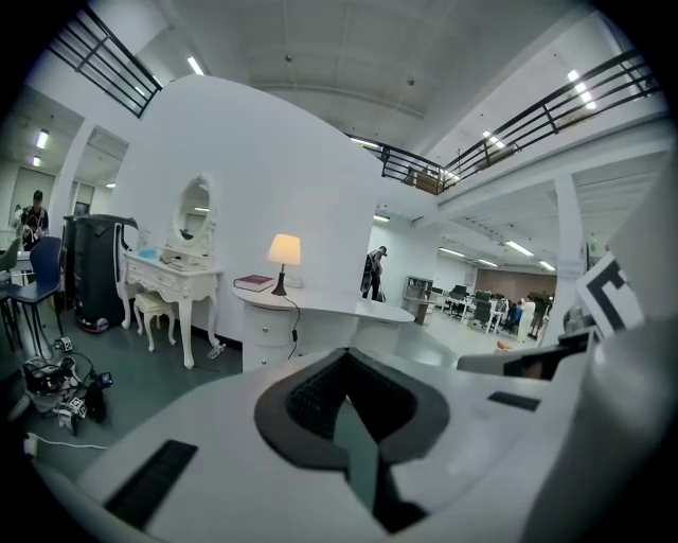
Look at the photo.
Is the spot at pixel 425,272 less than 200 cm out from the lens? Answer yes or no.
no
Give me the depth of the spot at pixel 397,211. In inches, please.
151.4 in
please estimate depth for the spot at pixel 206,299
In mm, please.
1285 mm
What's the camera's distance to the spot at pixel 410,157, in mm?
3227 mm
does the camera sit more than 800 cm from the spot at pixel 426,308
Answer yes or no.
no
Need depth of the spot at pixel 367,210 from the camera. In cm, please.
141.0 cm
